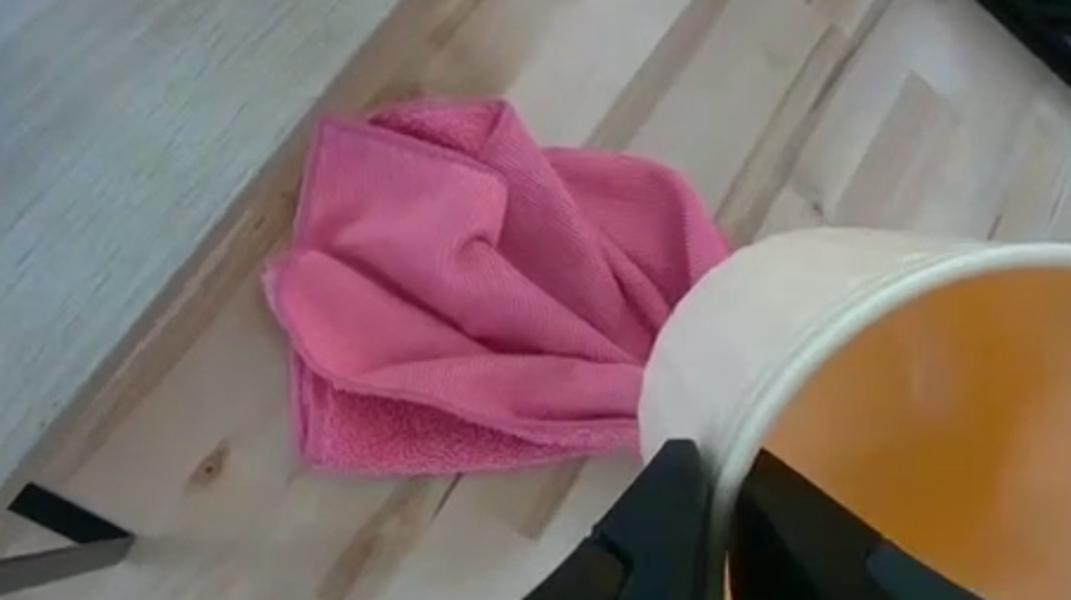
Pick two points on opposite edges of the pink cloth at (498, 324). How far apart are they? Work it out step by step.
Physical span ≈ 15.6 cm
Opposite edges: (489, 102), (504, 465)
Span in the image = sqrt((504 - 489)^2 + (465 - 102)^2) = 363 px
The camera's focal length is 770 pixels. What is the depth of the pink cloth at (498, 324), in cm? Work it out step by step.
Distance = focal length * physical span / span in the image = 770 * 15.6 / 363 = 33.1 cm
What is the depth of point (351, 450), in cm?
30.2
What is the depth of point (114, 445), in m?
0.29
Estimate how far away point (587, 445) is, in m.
0.33
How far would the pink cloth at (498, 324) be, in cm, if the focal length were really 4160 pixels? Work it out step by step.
Distance = focal length * physical span / span in the image = 4160 * 15.6 / 363 = 178.8 cm
